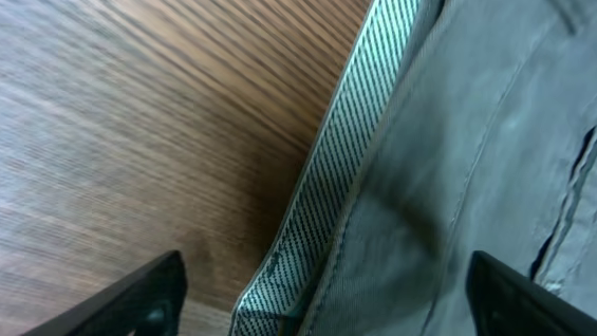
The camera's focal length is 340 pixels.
Would a 3 centimeters advance along the gripper axis leave the fingertips short of the level of the pale striped inner waistband seen at (350,136)?
Yes
From the camera's view, to reach the pale striped inner waistband seen at (350,136), which way must the slit pocket seen at (582,167) travel horizontally?
Left
